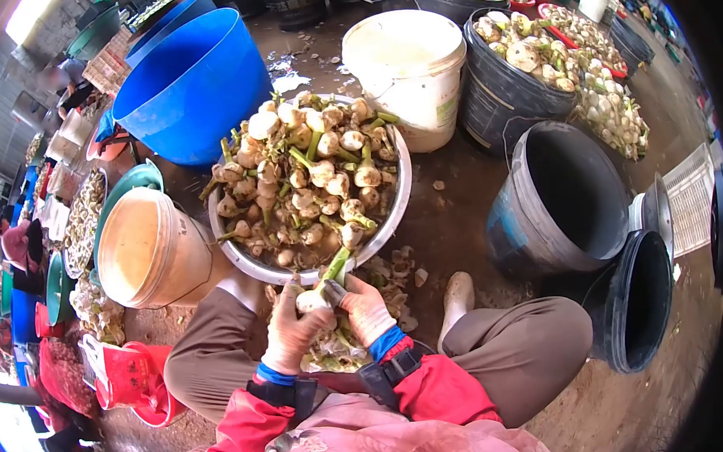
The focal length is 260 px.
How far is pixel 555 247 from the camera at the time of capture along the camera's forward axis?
0.374 meters

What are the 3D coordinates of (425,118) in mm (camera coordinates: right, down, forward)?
(177, -290, 648)

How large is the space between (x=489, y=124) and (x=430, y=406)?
72.5cm

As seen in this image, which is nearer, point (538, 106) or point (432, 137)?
point (538, 106)

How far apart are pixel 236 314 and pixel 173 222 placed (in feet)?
0.856

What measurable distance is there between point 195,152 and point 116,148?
1.041 metres

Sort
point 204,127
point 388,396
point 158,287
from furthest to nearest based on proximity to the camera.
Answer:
point 204,127 → point 158,287 → point 388,396

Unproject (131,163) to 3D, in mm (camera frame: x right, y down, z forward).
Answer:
(-1506, -428, 1173)

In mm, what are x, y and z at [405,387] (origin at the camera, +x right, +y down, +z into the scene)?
(65, 222, 305)

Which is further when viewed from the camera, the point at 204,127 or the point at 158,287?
the point at 204,127

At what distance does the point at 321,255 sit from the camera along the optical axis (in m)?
0.603

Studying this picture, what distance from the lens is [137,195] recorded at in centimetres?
49.3

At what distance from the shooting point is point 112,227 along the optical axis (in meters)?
0.483

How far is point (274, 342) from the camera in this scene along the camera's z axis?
1.106 ft

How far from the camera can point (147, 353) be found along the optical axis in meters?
0.458

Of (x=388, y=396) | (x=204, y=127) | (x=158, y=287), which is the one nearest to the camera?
(x=388, y=396)

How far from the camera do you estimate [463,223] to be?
75.4cm

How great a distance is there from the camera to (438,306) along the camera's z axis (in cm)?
68.5

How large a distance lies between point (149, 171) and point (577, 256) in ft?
4.530

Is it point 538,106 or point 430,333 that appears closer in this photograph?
point 538,106

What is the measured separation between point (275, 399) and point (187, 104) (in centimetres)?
75.0

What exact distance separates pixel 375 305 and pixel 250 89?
0.720 m

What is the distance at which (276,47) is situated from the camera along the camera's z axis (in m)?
1.324
